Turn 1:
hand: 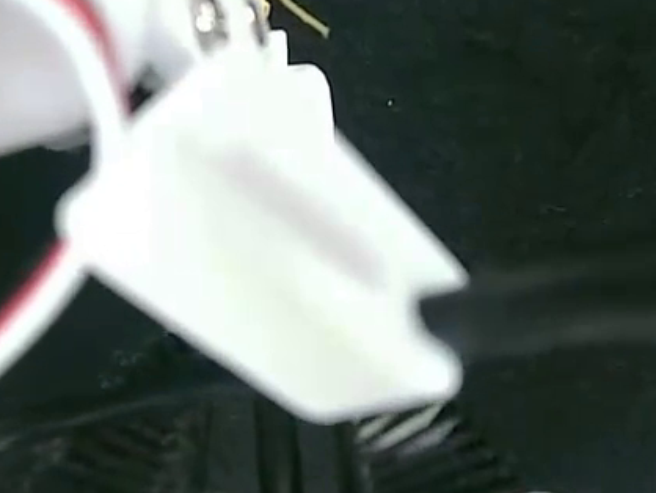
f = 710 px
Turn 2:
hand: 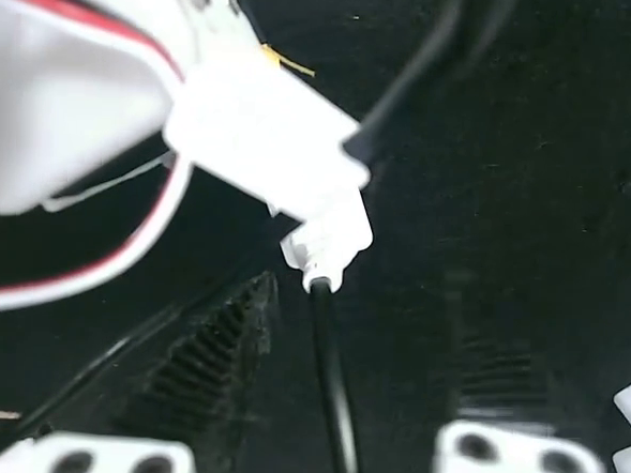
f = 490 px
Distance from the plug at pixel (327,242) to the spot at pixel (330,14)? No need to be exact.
about 73 millimeters
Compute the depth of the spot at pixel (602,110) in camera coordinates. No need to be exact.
about 174 millimeters
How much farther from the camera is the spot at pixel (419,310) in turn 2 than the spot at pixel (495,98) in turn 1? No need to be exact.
45 millimeters
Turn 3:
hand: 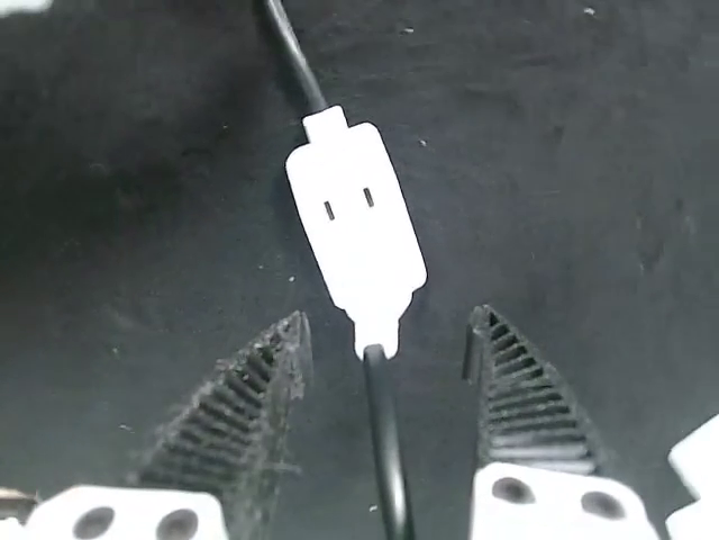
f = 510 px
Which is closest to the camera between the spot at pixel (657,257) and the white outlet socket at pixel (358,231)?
the white outlet socket at pixel (358,231)
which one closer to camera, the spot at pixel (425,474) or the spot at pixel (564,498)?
the spot at pixel (564,498)
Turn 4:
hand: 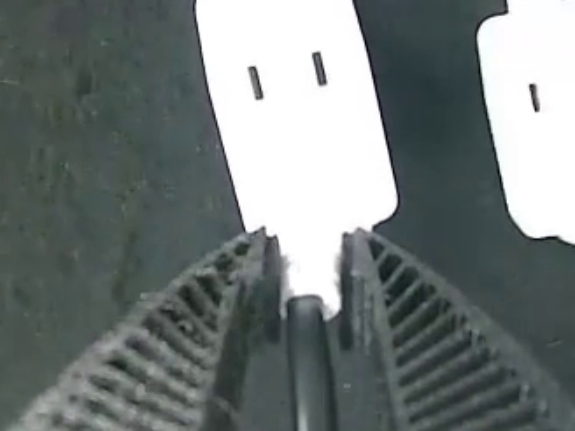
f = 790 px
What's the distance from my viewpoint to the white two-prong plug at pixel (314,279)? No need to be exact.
about 135 millimeters
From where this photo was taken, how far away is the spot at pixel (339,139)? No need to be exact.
about 140 millimeters
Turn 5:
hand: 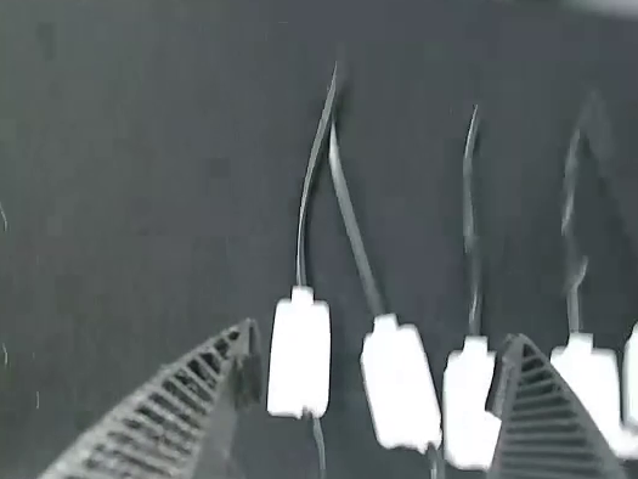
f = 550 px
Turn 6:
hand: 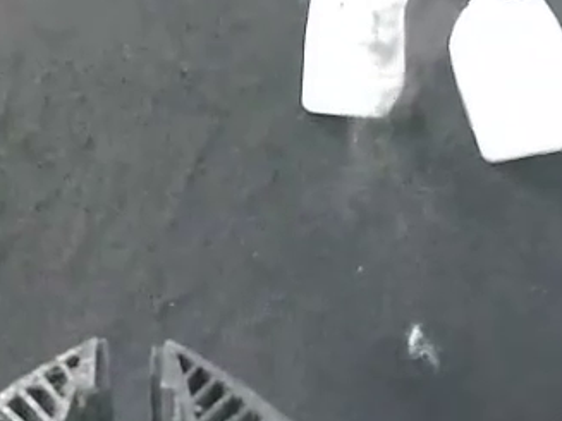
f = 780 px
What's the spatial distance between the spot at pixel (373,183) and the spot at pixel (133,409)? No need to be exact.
about 105 millimeters
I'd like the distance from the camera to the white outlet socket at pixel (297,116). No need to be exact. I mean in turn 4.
about 140 millimeters
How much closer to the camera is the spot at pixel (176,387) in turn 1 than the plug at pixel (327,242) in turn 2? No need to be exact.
42 millimeters
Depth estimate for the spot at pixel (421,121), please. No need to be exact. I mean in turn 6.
about 269 millimeters
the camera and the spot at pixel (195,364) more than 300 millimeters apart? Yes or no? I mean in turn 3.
no
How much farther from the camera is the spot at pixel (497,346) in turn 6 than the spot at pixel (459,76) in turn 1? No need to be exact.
89 millimeters
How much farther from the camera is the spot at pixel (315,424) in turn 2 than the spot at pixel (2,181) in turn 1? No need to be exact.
64 millimeters
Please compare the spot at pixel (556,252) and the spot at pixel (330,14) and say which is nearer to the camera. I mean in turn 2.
the spot at pixel (330,14)
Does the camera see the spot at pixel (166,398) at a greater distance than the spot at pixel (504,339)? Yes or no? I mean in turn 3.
yes
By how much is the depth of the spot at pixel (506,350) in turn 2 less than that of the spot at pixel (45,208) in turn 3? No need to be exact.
52 millimeters
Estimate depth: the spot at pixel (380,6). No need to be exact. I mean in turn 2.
about 155 millimeters
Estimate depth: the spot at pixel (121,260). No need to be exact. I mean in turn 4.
about 198 millimeters
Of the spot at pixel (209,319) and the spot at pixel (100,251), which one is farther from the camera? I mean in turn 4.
the spot at pixel (100,251)
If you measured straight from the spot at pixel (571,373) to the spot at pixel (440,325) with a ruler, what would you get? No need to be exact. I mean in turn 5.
about 69 millimeters
